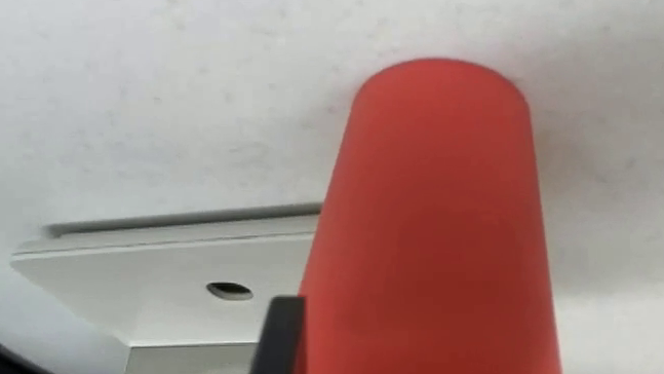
### what depth is the point at (424, 78) at
Options: 8.6 in | 25.9 in | 15.0 in
8.6 in

### Distance from camera: which is greater, the cup near (433, 279) or the point at (598, 45)?
Options: the cup near (433, 279) | the point at (598, 45)
the point at (598, 45)

### The point at (274, 66) is how far from the camera?
Options: 4.9 in | 9.4 in | 1.3 in | 2.5 in
9.4 in

### Which one's nearer, the point at (323, 32) or the point at (639, 221)?
Options: the point at (639, 221) | the point at (323, 32)
the point at (323, 32)

### Which is nearer to us in this shot, the point at (489, 159) or the point at (43, 266)?
Options: the point at (43, 266) | the point at (489, 159)
the point at (489, 159)

### The cup near (433, 279) and the point at (323, 32): distance?
Options: 15.9 in | 3.5 in | 5.8 in | 9.6 in
3.5 in

